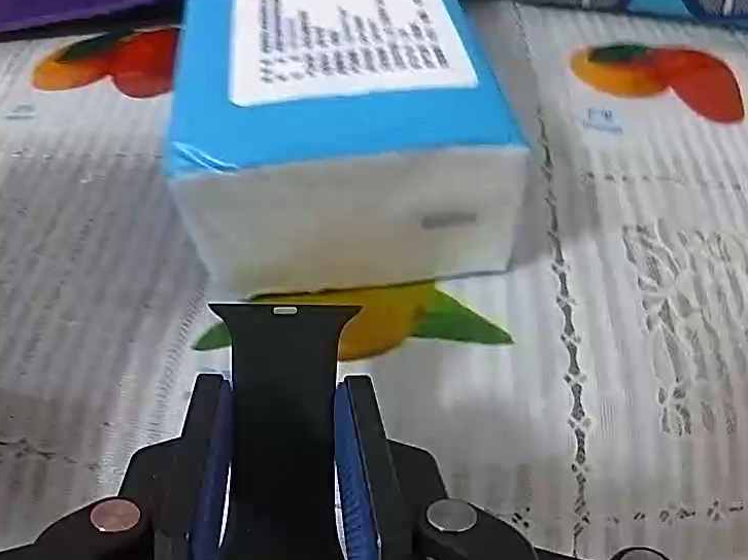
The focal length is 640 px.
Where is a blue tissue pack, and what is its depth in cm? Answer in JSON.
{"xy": [347, 143], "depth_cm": 14.6}
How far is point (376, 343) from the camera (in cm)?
17.3
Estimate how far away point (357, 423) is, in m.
0.101
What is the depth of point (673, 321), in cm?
16.3
